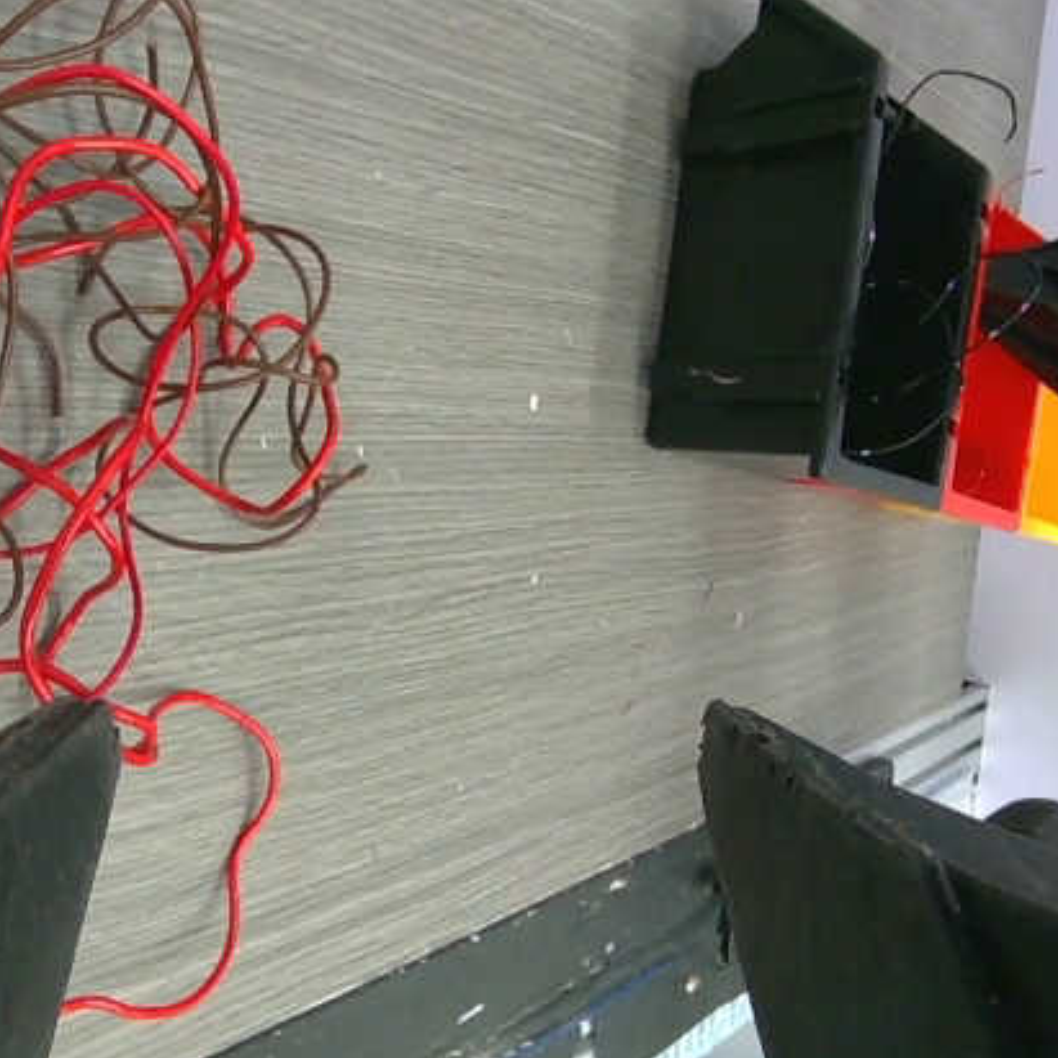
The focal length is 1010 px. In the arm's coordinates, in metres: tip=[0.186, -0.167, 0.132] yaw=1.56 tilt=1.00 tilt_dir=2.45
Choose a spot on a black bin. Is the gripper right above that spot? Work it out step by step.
Black bin: pixel (827, 238)
Where the gripper would land: (39, 616)
Gap right in the image ≈ 0.248 m
Gap up in the image ≈ 0.107 m
Image right, in the arm's axes = (cos(yaw), sin(yaw)) = (cos(1.56), sin(1.56)) = (0.011, 1.000)
Image up, in the arm's axes = (-sin(yaw), cos(yaw)) = (-1.000, 0.011)
Move = gap right * image right + gap up * image up = 0.248 * (0.011, 1.000) + 0.107 * (-1.000, 0.011) = (-0.104, 0.249) m
Target = tip + move = (0.186, -0.167) + (-0.104, 0.249) = (0.082, 0.082) m
Distance to move = sqrt((-0.104)^2 + 0.249^2) = 0.270 m
Lined up (within 0.02 m)? 0.270 >= 0.02, so no
